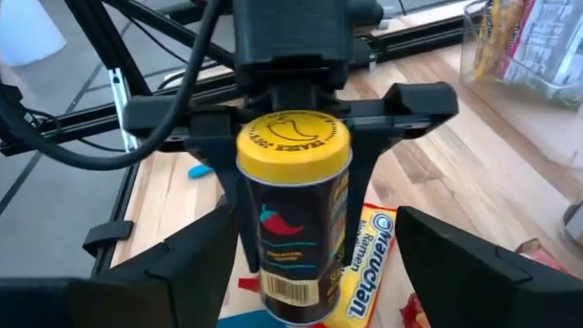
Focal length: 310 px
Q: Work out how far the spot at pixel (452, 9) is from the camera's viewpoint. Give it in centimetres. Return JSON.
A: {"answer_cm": 66.7}
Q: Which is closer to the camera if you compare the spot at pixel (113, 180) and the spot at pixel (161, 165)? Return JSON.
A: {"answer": "spot at pixel (161, 165)"}
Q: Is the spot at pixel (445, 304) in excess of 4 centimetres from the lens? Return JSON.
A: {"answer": true}
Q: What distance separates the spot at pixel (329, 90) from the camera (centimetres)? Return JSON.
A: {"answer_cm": 17.1}
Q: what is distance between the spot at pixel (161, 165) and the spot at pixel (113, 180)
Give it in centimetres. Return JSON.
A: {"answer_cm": 157.6}
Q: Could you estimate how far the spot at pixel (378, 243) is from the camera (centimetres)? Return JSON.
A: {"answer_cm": 27.4}
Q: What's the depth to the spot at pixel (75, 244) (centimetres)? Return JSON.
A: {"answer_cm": 149.7}
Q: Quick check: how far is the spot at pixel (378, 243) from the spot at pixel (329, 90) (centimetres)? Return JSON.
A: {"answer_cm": 16.1}
